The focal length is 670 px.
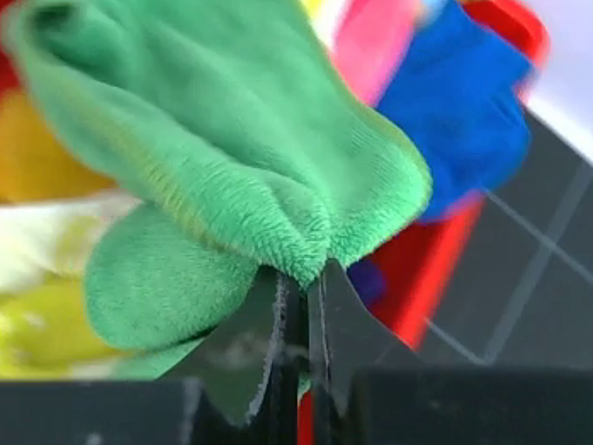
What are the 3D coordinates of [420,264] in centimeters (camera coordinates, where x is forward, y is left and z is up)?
(36.7, -6.8, -2.3)

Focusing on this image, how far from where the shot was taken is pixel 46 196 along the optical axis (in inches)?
12.96

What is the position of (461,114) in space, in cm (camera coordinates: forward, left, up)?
(37.3, -9.3, 6.1)

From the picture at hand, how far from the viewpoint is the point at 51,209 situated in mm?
323

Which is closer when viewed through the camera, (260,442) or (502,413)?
(502,413)

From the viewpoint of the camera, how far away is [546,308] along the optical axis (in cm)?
47.2

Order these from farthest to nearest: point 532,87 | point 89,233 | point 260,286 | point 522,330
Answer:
1. point 532,87
2. point 522,330
3. point 89,233
4. point 260,286

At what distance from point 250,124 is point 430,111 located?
0.768 ft

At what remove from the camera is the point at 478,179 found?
375 millimetres

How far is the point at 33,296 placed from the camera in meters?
0.32

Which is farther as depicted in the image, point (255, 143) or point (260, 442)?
point (255, 143)

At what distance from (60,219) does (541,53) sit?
309 millimetres

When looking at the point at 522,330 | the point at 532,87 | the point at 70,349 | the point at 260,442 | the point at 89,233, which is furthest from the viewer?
the point at 532,87

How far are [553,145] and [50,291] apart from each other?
15.11 inches

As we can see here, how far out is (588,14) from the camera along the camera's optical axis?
424mm

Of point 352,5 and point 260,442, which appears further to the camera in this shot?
point 352,5

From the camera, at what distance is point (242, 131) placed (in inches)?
6.23

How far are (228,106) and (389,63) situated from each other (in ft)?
0.66

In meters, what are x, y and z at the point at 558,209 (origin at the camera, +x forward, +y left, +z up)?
(0.498, -0.198, 0.010)

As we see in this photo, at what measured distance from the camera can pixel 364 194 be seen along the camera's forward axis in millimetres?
144

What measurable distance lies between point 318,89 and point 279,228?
0.181 ft

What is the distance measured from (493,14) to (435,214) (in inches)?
6.02

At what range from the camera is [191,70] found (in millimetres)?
169
